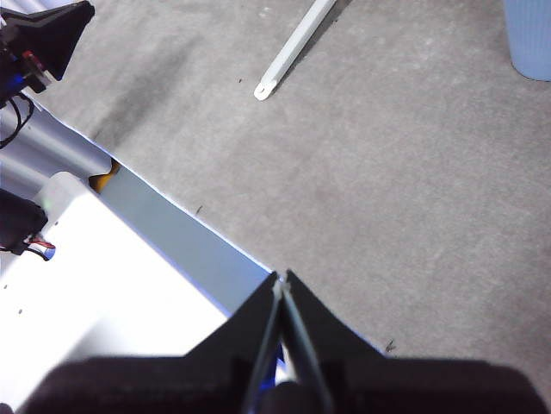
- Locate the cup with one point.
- (528, 40)
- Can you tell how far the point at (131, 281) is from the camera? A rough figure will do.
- It's about 385 mm away.
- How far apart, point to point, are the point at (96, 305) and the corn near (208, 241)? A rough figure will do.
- I can't find the corn in this picture.
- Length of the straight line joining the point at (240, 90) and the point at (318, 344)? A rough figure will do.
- 385 mm or so.
